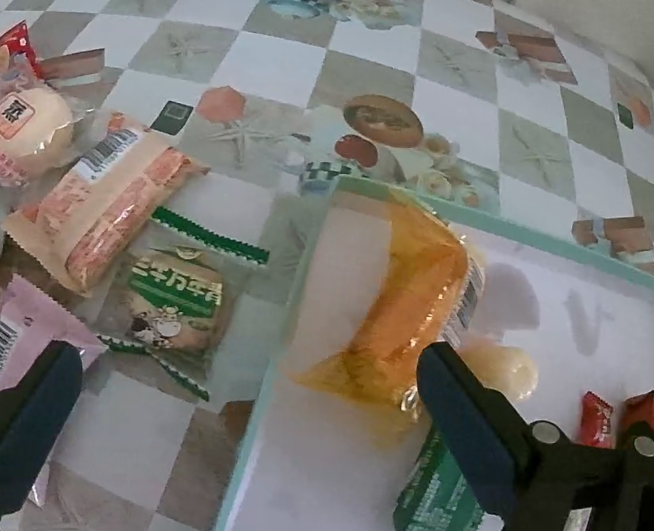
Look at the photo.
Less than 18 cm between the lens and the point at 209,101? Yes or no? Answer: no
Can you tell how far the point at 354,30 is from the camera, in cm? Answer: 28.1 cm
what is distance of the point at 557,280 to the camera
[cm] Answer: 23.3 cm
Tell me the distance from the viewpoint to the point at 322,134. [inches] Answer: 9.6 in
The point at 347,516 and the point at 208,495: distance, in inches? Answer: 2.7 in
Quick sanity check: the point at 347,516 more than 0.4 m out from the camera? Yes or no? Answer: no
